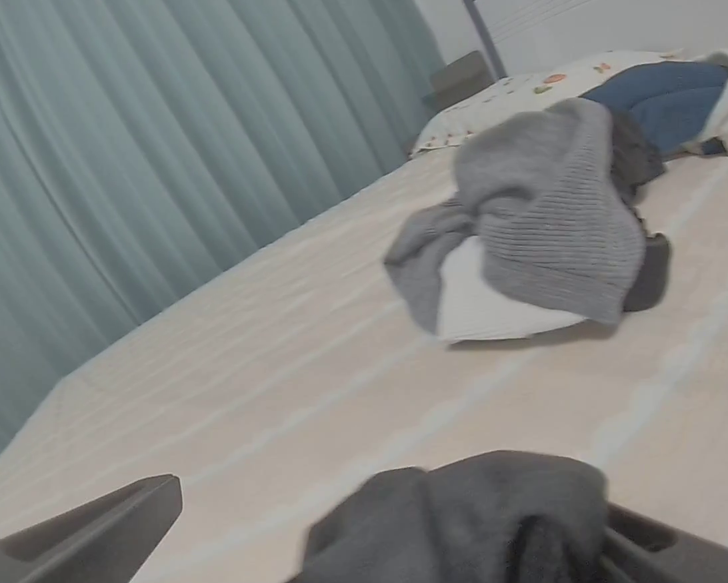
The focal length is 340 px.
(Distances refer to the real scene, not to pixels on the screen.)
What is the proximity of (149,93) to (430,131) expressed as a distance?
3.370 ft

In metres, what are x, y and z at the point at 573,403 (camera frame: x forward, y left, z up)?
(0.159, -0.109, -0.056)

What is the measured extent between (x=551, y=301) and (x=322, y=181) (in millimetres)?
1274

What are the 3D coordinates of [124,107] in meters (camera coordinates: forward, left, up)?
(1.015, 0.876, 0.702)

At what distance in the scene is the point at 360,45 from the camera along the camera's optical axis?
4.173ft

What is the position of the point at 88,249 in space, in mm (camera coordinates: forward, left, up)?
(1094, 1068, 176)

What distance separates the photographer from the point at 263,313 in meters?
0.49

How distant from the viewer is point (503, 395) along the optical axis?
7.29 inches

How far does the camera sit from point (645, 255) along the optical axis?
0.17m

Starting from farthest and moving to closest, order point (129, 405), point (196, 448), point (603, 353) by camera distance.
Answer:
point (129, 405) > point (196, 448) > point (603, 353)

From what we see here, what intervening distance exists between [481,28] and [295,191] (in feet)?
3.05

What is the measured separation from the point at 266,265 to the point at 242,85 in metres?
0.84

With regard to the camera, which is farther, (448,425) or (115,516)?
(448,425)

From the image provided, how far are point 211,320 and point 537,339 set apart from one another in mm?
558

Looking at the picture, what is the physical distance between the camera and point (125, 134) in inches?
41.19

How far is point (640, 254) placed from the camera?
0.548 feet

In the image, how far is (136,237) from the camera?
1157 millimetres

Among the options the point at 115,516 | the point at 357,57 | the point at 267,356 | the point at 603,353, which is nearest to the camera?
the point at 115,516

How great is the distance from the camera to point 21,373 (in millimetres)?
1089

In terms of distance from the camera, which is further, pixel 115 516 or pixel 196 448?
pixel 196 448

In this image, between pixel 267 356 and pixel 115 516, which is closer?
pixel 115 516

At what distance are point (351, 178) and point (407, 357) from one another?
124.2cm

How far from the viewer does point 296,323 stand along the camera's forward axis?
0.40 m
